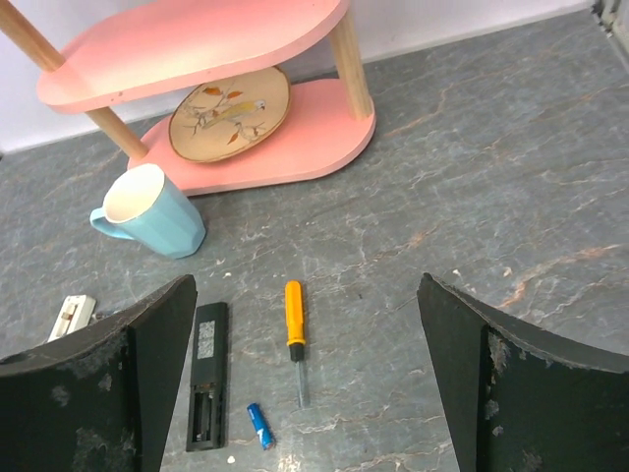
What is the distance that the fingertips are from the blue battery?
10.7 in.
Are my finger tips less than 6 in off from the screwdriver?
Nope.
